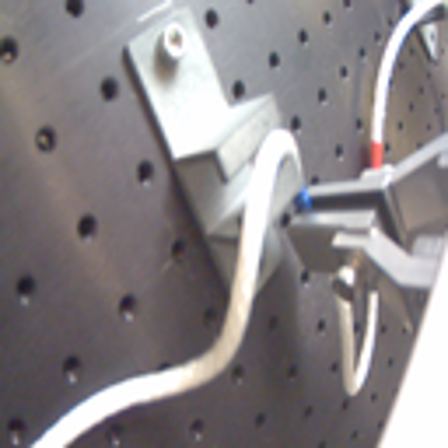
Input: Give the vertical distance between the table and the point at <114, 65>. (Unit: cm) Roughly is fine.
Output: Its height is 0 centimeters.
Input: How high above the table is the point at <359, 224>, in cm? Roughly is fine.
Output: It's 5 centimeters up.
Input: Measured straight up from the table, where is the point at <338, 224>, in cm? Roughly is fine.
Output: Its height is 5 centimeters.
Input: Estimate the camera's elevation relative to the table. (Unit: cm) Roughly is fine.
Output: It's 12 centimeters up.
